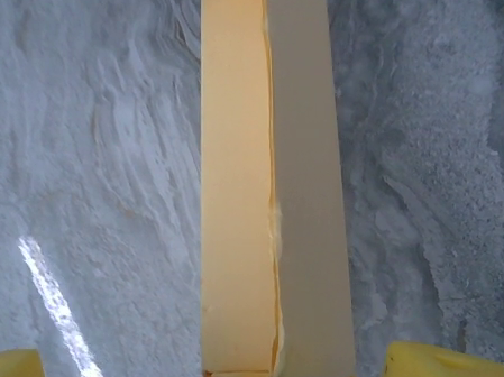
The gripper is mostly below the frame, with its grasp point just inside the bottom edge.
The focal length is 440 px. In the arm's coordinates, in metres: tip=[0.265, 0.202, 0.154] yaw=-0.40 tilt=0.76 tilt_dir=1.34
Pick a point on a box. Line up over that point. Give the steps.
Box: at (273, 178)
Where the gripper would land: (229, 361)
Offset right in the picture ≈ 0.015 m
Offset up in the picture ≈ 0.047 m
Picture right, in the arm's axes = (cos(yaw), sin(yaw)) = (cos(-0.40), sin(-0.40)) = (0.921, -0.389)
Picture up, in the arm's axes = (-sin(yaw), cos(yaw)) = (0.389, 0.921)
Move = offset right × picture right + offset up × picture up = 0.015 × (0.921, -0.389) + 0.047 × (0.389, 0.921) = (0.032, 0.037) m
New position = tip + move = (0.265, 0.202) + (0.032, 0.037) = (0.297, 0.239) m
Length of the move = √(0.032² + 0.037²) = 0.049 m
Lined up to begin with (within 0.02 m)? 0.049 ≥ 0.02, so no
